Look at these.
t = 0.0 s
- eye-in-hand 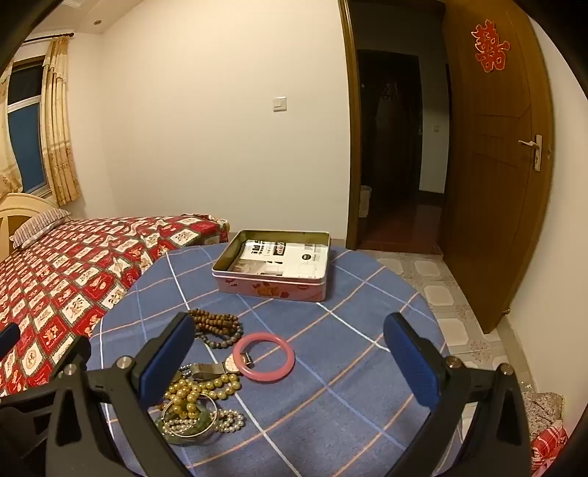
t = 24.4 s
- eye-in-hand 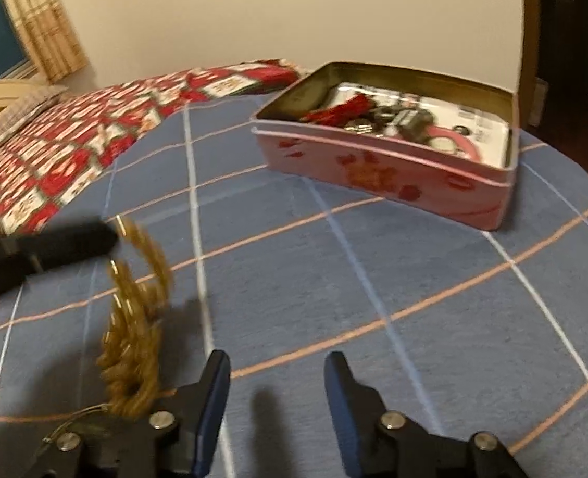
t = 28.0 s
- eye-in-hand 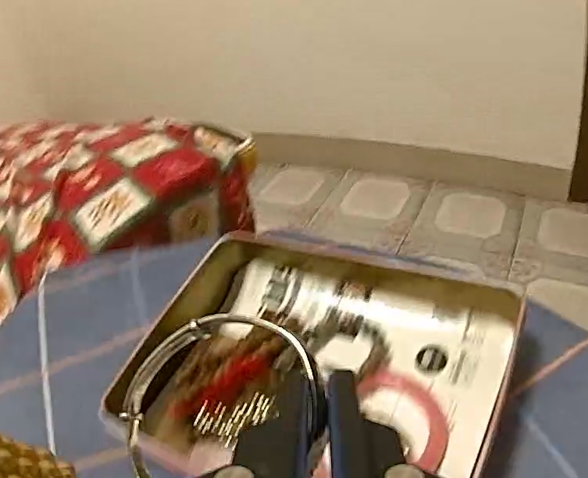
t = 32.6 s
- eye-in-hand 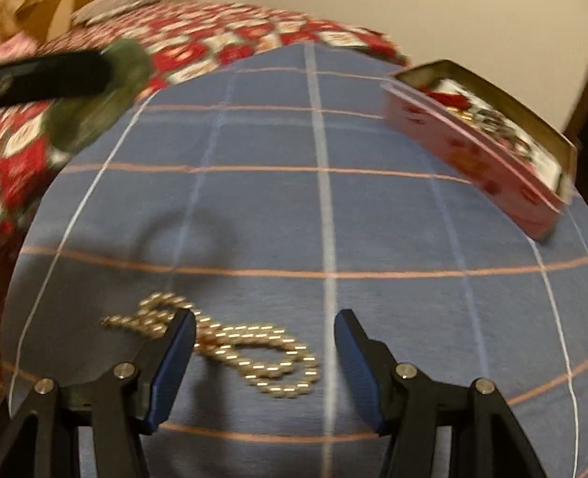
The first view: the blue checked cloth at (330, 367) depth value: 246 mm.
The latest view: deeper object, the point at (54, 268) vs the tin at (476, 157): The tin at (476, 157).
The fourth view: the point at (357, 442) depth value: 106 mm.
